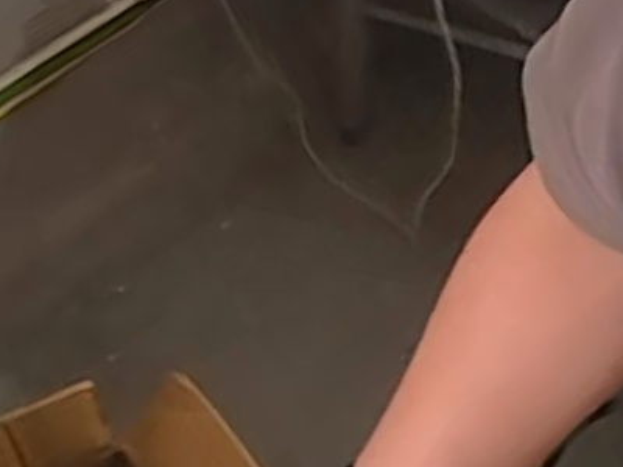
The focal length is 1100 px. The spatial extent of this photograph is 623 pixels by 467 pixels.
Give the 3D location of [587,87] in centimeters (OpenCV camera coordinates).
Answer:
(11.0, -5.8, 44.7)

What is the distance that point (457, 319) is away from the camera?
0.481 meters

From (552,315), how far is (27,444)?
65.3 cm

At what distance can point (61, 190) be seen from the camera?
5.966ft

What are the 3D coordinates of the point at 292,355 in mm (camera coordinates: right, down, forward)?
(-30, 180, 1615)

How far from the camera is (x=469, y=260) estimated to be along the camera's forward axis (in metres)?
0.488

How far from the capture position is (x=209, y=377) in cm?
161.1

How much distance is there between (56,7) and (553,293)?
1.314m

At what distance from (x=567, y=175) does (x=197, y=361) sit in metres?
1.204

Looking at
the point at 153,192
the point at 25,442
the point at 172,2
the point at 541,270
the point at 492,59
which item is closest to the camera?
the point at 541,270

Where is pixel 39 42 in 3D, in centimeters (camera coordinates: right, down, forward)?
(-41.1, -28.8, 163.2)

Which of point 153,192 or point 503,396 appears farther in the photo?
point 153,192

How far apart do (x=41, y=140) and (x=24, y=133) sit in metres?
0.043

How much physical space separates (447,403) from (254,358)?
45.60 inches

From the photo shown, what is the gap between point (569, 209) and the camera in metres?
0.459

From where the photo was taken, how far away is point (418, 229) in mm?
1663

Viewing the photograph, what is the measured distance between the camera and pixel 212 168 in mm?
2085

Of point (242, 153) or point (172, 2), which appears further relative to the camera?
point (242, 153)

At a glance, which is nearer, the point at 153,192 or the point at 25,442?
the point at 25,442

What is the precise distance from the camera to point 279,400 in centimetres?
159.0

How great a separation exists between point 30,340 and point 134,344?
0.194m

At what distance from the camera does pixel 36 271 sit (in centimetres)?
179.1

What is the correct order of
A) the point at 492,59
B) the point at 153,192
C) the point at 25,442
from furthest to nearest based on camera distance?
the point at 153,192 → the point at 492,59 → the point at 25,442
